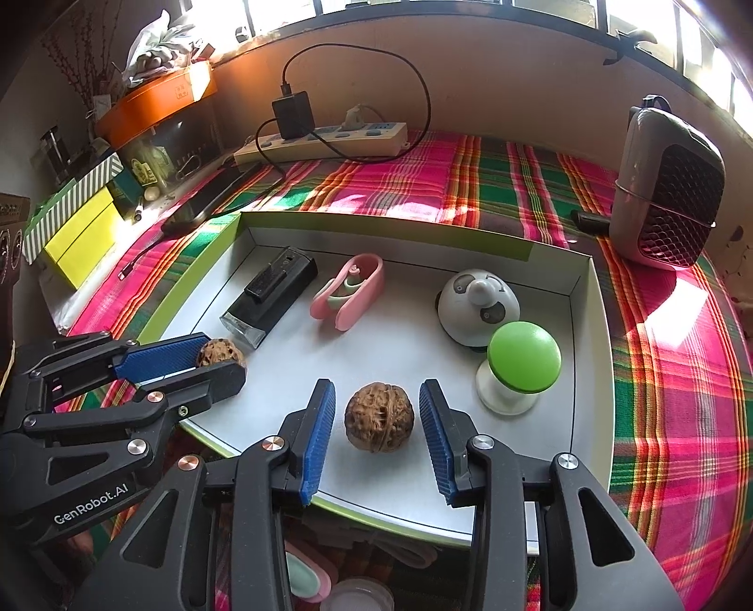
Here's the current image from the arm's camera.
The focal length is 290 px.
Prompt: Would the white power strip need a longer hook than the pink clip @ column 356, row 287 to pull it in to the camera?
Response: yes

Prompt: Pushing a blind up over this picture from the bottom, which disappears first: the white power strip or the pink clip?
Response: the pink clip

